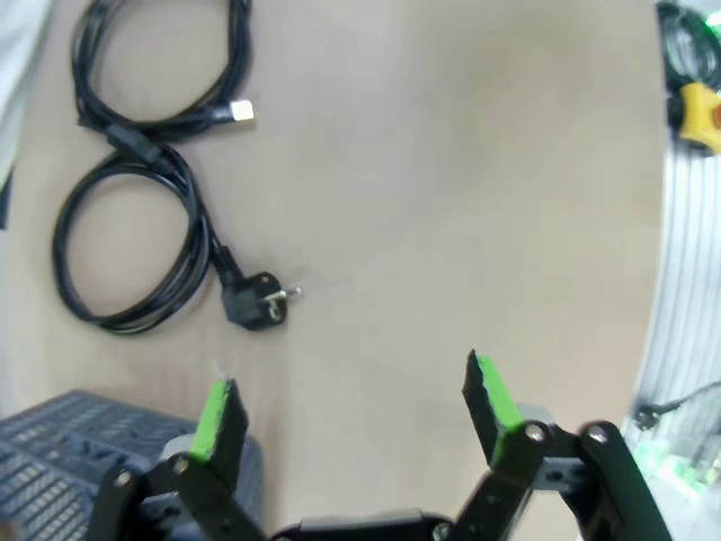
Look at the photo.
What depth does the camera see the point at (444, 468) at?
Its depth is about 11.9 inches.
distance from the round black plug seen at (254, 306) to the point at (444, 468)?
Somewhere around 7.8 inches.
How far into the scene is the round black plug seen at (254, 306), counting from the camera?
Approximately 10.3 inches.
